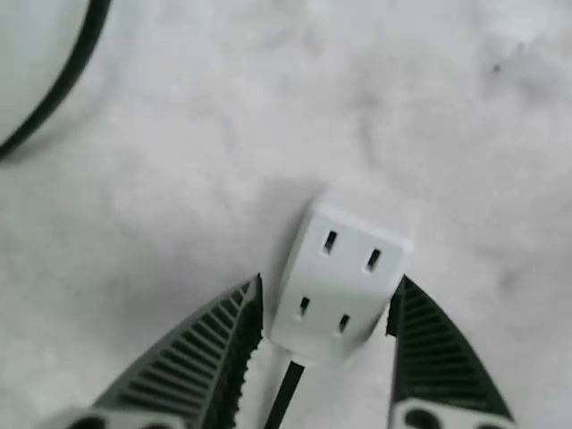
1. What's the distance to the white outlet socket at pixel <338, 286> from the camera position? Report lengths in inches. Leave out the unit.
4.5
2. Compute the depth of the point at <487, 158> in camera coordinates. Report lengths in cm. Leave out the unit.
10.6
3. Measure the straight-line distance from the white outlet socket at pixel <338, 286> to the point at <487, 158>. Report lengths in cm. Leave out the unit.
5.2
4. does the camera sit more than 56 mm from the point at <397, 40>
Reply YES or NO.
YES.
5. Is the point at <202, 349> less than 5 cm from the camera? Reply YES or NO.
NO.
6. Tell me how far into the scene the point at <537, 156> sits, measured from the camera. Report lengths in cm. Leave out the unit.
10.6
